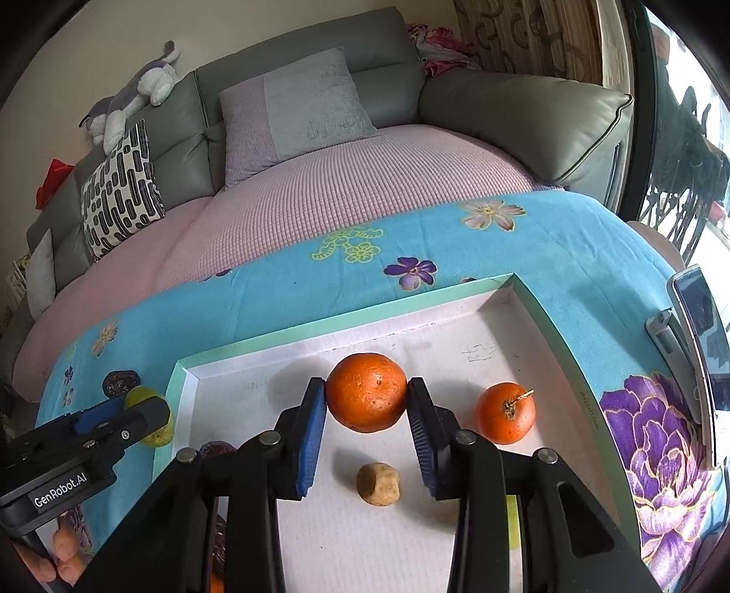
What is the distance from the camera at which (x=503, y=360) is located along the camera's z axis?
175 millimetres

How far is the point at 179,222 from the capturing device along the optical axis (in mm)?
641

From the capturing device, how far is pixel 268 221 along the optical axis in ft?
1.297

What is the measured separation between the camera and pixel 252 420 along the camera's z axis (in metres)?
0.186

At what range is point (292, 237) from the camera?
14.74 inches

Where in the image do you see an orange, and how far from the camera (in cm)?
(366, 393), 10.7 cm

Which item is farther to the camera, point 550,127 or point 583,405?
point 550,127

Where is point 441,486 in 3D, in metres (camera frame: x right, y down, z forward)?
(0.021, 0.047, 0.063)

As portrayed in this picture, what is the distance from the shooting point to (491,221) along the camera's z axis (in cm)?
27.7

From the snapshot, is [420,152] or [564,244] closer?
[564,244]

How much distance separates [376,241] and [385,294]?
8.3 cm

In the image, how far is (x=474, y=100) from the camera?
1.521 feet

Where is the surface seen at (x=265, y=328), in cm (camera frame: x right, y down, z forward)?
(-9.0, 1.4, 24.7)

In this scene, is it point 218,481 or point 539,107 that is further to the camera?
point 539,107

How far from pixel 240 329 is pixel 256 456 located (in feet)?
0.692

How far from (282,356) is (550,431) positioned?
20.0 centimetres

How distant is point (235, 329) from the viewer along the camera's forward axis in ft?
0.842

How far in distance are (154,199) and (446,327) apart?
3.027 ft
